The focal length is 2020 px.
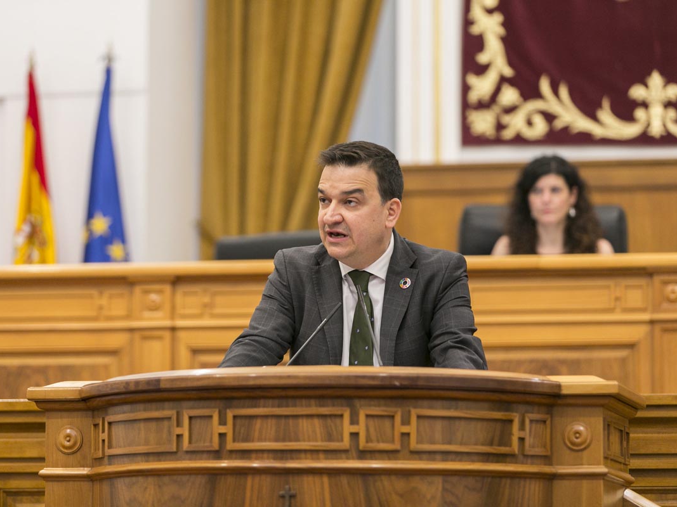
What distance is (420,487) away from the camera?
3737mm

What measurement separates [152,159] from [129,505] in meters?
8.44

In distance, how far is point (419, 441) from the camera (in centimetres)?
378

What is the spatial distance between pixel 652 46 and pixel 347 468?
28.7 feet

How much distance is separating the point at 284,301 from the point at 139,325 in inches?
103

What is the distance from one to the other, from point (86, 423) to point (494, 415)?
2.90 ft

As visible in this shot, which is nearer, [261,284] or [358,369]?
[358,369]

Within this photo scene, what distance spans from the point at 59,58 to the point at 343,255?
7553 mm

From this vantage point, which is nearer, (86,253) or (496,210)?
(496,210)

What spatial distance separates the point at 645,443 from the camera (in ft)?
18.9

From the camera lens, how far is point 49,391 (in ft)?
13.7

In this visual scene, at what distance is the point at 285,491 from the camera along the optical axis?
3.72m

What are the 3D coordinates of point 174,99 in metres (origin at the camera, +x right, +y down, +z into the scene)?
(-1.03, -0.97, 12.78)

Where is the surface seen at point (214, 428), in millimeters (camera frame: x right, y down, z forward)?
(-235, 332, 3828)

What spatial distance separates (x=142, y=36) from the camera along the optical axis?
39.8 ft

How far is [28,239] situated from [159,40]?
1.51m

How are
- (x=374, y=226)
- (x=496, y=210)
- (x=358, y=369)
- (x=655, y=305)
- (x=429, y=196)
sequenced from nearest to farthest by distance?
(x=358, y=369), (x=374, y=226), (x=655, y=305), (x=496, y=210), (x=429, y=196)

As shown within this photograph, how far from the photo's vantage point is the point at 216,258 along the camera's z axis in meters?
8.89

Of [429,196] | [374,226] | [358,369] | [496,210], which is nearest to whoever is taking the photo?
[358,369]

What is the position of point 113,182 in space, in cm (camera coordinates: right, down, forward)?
(-131, -42, 1181)

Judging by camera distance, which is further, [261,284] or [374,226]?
[261,284]

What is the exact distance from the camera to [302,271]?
5.27 meters

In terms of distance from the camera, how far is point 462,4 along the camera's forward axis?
12.6 meters
